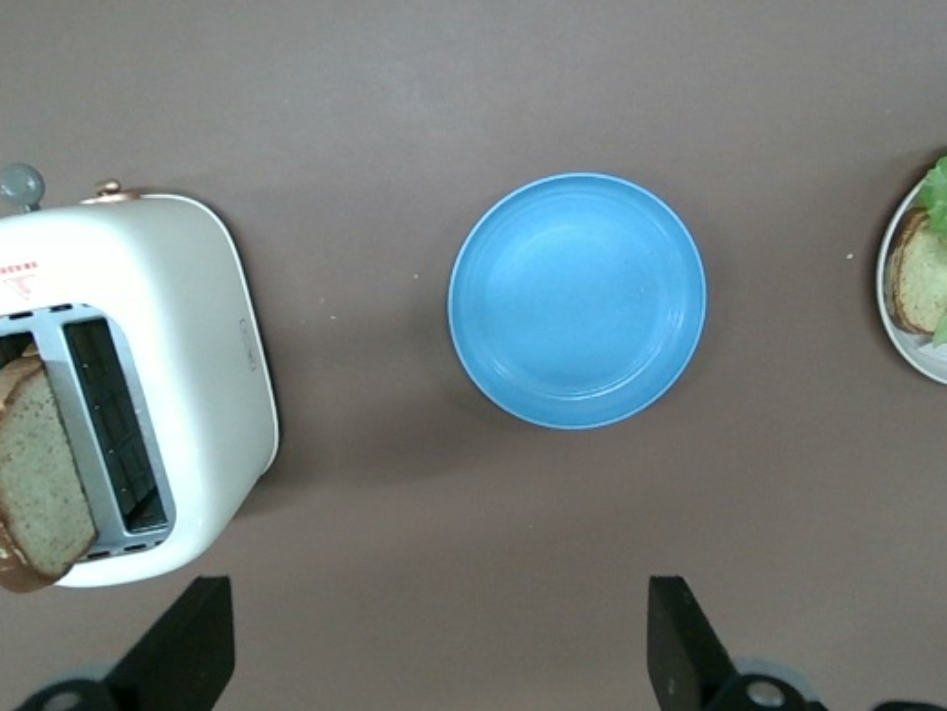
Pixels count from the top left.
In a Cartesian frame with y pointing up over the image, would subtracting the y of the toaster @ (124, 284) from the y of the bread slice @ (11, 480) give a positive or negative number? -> negative
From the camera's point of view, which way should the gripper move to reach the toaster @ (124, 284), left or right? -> left
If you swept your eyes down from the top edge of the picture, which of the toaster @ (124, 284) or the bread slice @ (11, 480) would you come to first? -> the toaster
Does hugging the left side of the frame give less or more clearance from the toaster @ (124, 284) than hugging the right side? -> less
